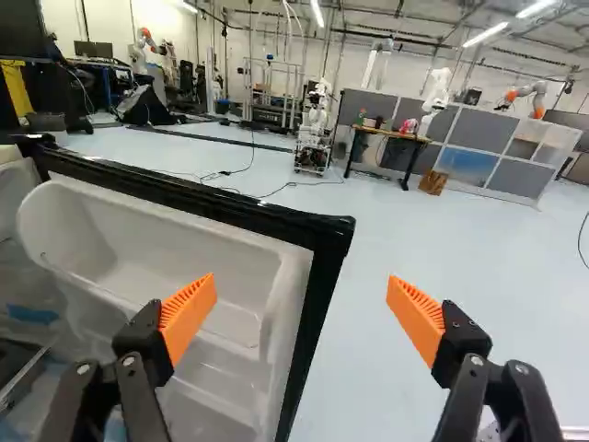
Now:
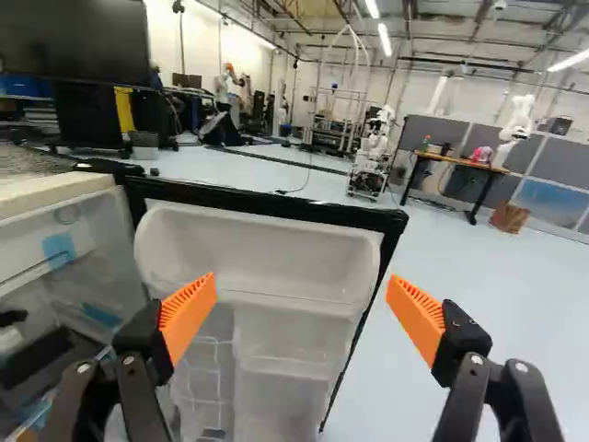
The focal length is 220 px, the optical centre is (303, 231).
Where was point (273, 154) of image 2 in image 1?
[211, 133]
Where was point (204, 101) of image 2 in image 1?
[119, 74]
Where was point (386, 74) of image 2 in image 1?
[320, 46]
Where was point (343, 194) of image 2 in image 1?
[290, 172]
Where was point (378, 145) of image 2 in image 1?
[319, 120]
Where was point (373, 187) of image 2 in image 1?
[318, 162]
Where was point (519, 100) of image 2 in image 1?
[437, 74]
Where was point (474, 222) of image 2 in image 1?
[406, 188]
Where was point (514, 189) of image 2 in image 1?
[437, 156]
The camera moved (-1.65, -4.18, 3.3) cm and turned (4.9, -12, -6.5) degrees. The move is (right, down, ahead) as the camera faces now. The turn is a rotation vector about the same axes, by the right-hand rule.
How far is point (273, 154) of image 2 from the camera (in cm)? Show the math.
In image 1: (211, 133)
Lens distortion: small
With the camera's turn undone = (211, 133) rotated by (-4.9, 12, 6.5) degrees = (273, 153)
Parallax in y = 153 - 154 = -1 px, too small to triangulate
Depth by eye ≈ 521.9 cm
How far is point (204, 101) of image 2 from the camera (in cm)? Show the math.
In image 1: (119, 74)
Lens distortion: too large to triangulate
Depth by eye ≈ 595.1 cm
